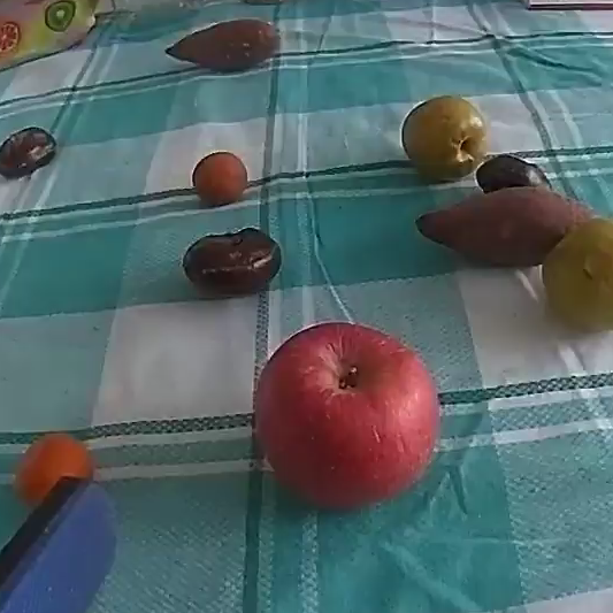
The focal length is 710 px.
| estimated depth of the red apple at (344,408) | 234 millimetres |
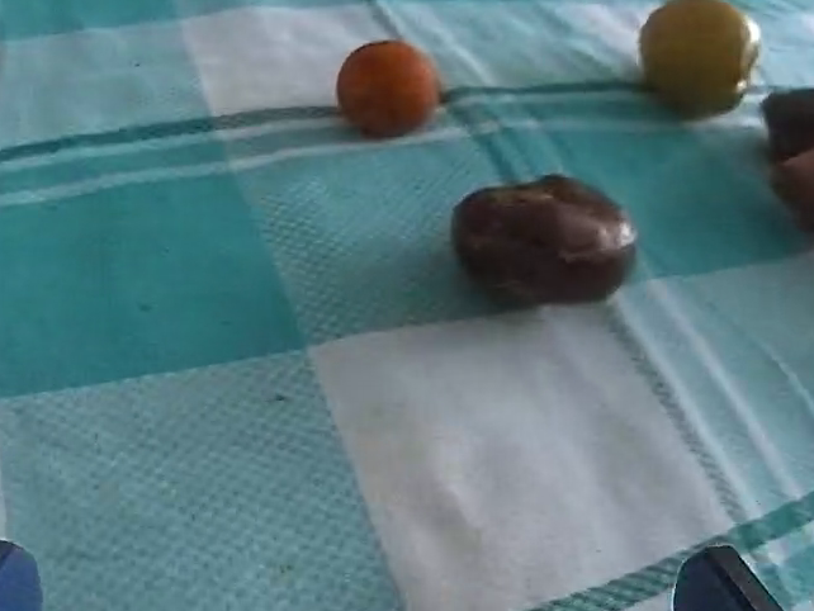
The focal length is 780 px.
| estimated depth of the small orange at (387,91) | 235 millimetres |
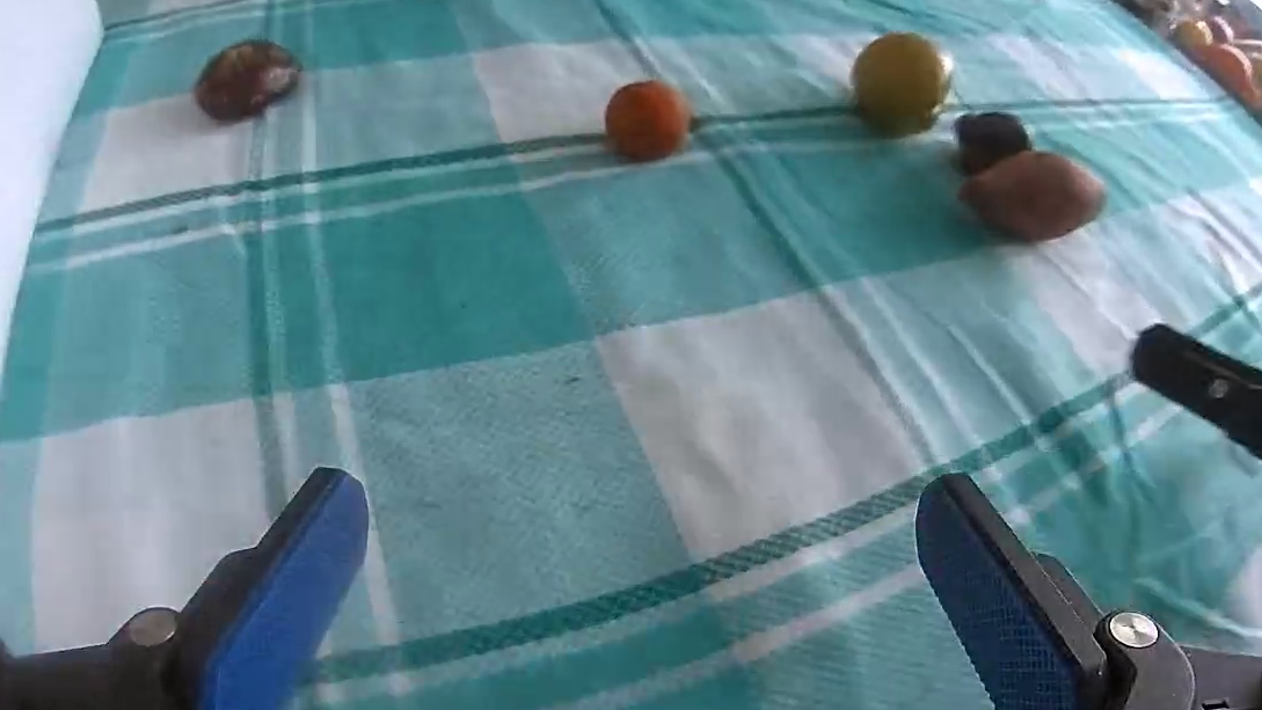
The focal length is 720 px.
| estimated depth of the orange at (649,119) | 268 millimetres |
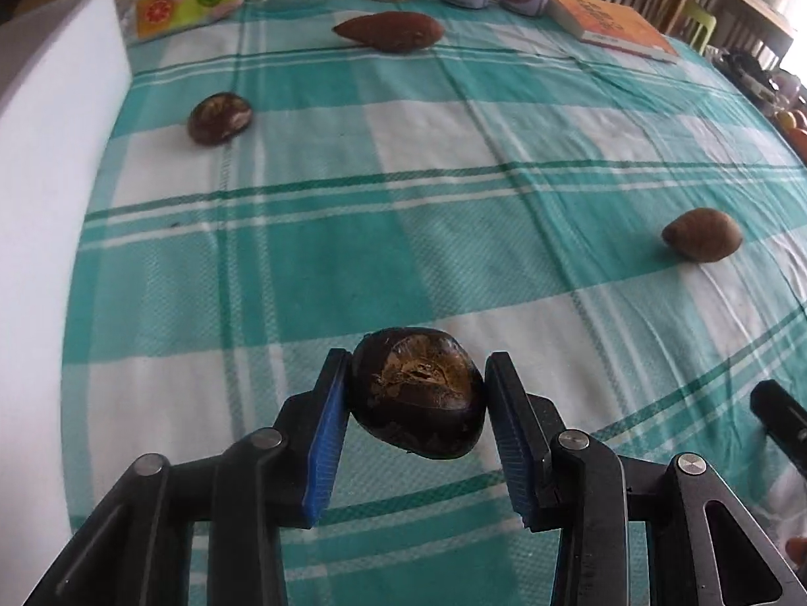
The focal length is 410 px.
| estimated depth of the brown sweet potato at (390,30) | 318 millimetres |
